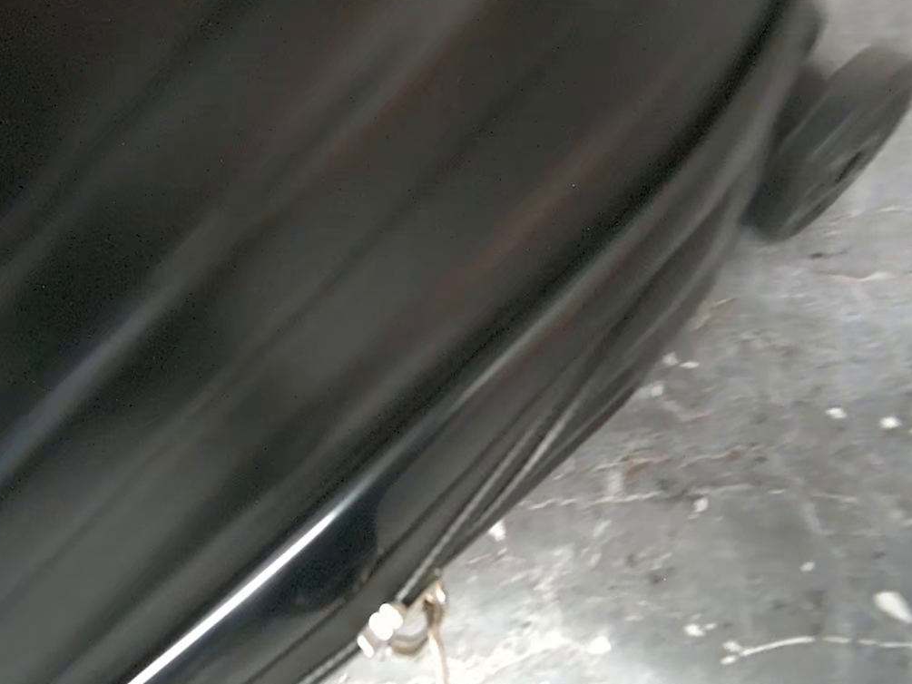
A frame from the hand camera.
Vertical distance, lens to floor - 19.1 cm
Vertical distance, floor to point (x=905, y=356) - 0.0 cm
